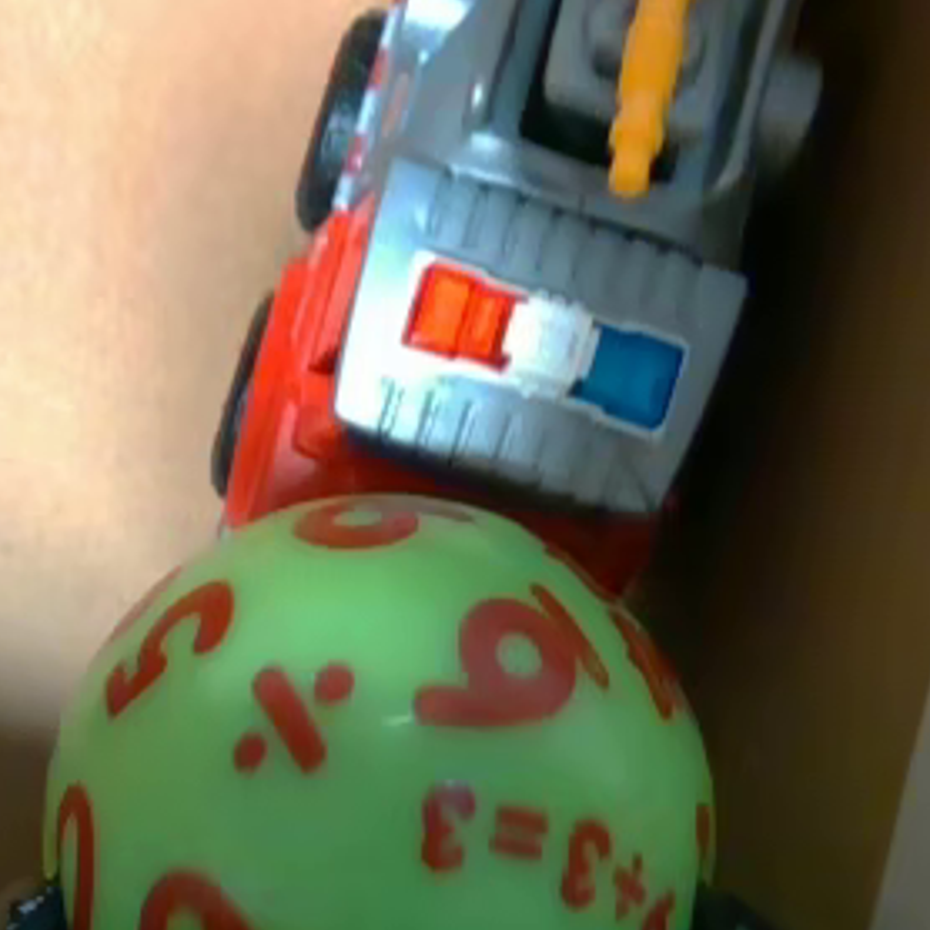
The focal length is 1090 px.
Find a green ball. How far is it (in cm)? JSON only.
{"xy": [376, 791], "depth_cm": 8.0}
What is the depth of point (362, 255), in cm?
11.5
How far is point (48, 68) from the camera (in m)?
0.176
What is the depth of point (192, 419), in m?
0.178
